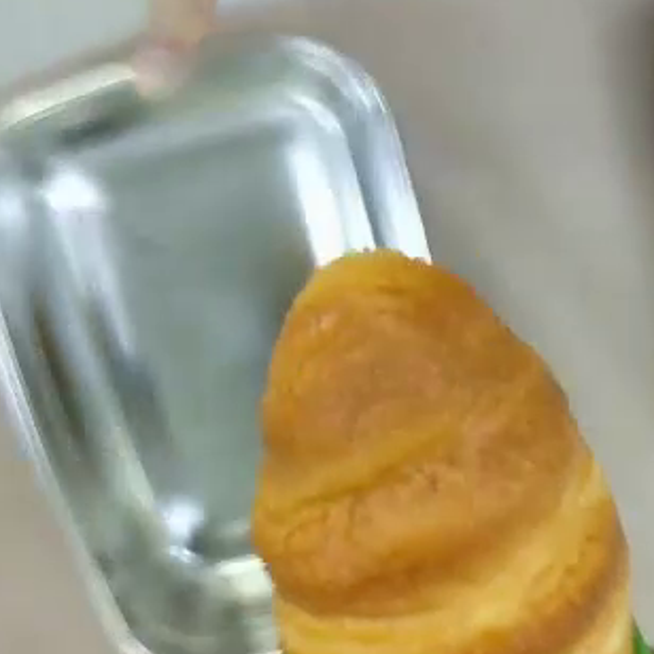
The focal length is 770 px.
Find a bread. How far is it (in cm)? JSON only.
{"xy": [438, 536], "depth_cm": 9.4}
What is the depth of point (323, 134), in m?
0.249
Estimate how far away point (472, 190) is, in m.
0.264
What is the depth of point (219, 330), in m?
0.267
